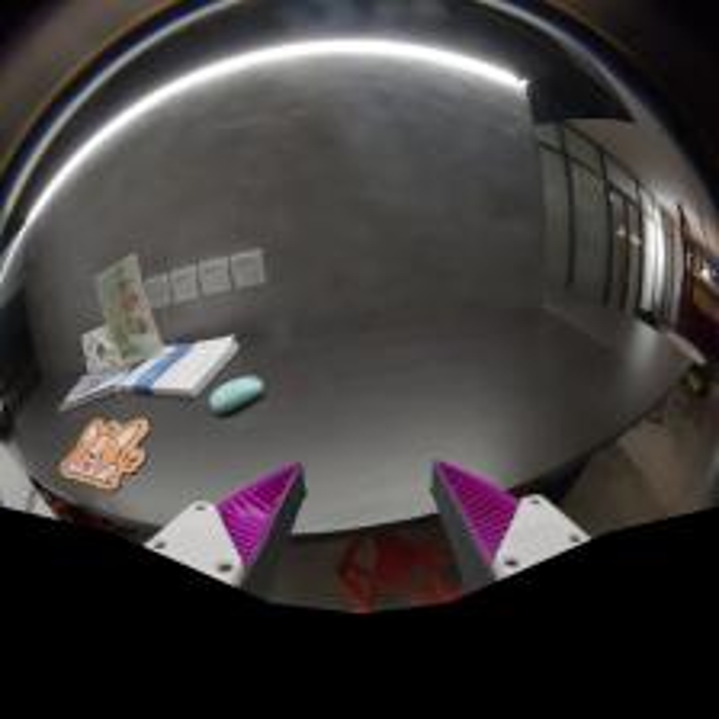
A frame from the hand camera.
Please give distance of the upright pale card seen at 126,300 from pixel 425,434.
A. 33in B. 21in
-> A
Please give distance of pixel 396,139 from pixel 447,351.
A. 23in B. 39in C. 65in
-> A
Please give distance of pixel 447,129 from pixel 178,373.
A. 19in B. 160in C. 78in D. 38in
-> D
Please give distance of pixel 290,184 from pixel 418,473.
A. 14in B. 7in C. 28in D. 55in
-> C
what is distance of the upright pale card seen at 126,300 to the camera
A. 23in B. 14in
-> A
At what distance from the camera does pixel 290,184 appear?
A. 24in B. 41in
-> A
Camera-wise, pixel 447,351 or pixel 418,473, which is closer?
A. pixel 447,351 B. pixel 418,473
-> B
